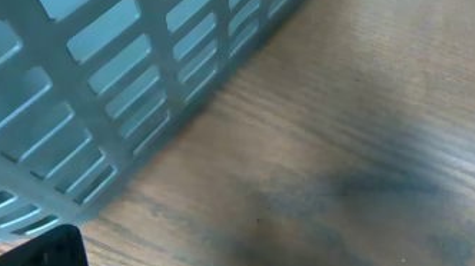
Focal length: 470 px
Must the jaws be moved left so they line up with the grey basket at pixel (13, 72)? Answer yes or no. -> Yes.
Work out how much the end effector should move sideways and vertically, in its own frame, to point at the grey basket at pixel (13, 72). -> Left: 79 millimeters and up: 21 millimeters.
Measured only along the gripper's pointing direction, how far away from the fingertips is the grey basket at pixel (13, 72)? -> 44 millimeters.
